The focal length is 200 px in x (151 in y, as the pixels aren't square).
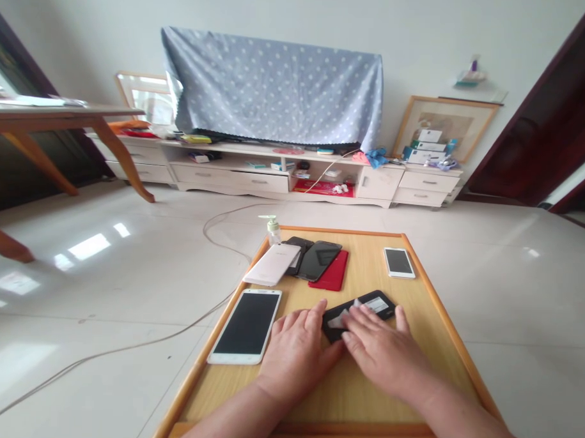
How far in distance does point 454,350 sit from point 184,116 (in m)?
2.220

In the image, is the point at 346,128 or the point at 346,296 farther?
the point at 346,128

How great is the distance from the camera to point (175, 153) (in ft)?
6.214

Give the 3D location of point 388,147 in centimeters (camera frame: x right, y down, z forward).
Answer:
(87.4, -87.5, 174.7)

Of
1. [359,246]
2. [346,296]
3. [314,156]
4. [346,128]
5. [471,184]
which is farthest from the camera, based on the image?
[471,184]

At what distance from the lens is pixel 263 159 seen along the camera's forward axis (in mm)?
1899

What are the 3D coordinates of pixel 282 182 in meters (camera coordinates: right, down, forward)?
(-0.064, -0.399, 1.752)

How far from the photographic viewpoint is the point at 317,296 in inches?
16.62

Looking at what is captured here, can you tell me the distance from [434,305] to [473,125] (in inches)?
80.73

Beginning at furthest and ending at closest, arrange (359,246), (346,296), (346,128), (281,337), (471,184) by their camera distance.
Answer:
(471,184)
(346,128)
(359,246)
(346,296)
(281,337)

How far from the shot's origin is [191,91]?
1.594 meters

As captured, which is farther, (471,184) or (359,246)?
(471,184)

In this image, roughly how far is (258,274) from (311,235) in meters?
0.221

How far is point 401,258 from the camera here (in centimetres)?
49.9

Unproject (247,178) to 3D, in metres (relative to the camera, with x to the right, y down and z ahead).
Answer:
(-0.337, -0.435, 1.785)

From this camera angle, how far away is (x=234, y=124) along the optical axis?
5.641ft

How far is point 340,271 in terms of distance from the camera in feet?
1.580

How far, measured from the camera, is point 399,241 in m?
0.580

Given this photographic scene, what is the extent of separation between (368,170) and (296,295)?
139.9 centimetres

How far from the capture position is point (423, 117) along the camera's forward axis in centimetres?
149.5

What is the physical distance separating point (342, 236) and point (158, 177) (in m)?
2.053

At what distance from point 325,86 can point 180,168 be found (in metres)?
1.422

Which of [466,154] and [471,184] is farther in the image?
[471,184]
